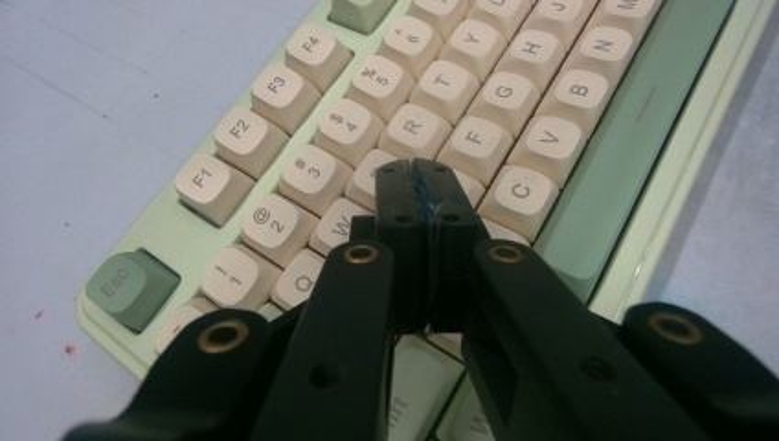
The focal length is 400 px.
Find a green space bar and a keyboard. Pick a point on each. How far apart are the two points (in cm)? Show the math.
Green space bar: pixel (601, 193), depth ≈ 10.7 cm
Keyboard: pixel (561, 96), depth ≈ 11.8 cm
Difference across the image ≈ 3.0 cm
Depth difference = 11.8 − 10.7 = 1.1 cm
Distance = √(difference across the image² + depth difference²) = √(3.0² + 1.1²) = 3.2 cm
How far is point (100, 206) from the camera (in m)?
0.175
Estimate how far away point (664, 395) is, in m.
0.048
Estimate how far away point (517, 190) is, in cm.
10.9
